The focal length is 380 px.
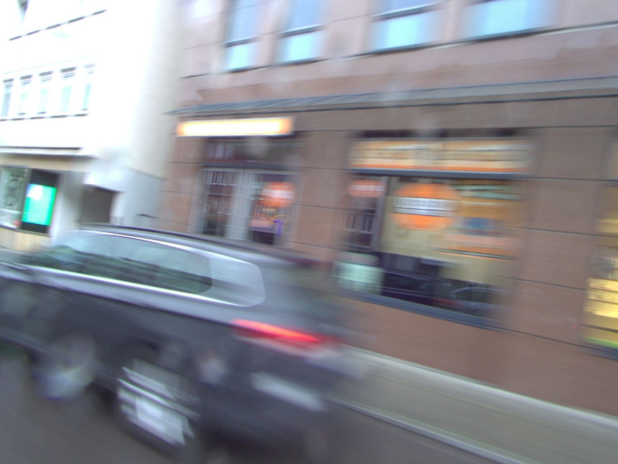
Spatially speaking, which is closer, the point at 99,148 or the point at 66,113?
the point at 99,148

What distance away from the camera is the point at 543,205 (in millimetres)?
5146

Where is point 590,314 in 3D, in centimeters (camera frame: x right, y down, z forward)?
(341, 96, 475)

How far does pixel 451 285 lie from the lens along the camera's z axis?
5.93m

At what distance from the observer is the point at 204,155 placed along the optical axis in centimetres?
840

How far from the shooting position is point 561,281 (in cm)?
495

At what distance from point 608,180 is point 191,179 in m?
7.18

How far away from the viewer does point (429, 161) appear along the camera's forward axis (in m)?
6.07

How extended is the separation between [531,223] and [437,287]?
60.0 inches

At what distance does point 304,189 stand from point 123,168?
22.3 feet

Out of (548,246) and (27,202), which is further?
(27,202)

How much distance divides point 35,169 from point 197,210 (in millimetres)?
7230

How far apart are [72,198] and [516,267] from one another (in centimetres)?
1320

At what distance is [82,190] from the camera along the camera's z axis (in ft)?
42.4

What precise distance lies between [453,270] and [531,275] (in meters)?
1.04

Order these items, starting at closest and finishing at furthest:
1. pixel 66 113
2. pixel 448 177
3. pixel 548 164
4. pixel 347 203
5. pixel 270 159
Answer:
pixel 548 164 < pixel 448 177 < pixel 347 203 < pixel 270 159 < pixel 66 113

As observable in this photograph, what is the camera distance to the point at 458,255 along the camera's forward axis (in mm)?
5749

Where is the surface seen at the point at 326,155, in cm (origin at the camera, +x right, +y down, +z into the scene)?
(31, -129, 676)

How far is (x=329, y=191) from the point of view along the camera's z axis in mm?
6631

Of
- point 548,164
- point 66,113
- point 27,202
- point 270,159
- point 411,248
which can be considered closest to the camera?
point 548,164

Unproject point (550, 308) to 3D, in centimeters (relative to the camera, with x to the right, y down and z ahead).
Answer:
(306, 94, 495)

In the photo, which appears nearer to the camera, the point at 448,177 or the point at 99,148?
the point at 448,177

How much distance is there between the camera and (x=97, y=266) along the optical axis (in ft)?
10.7
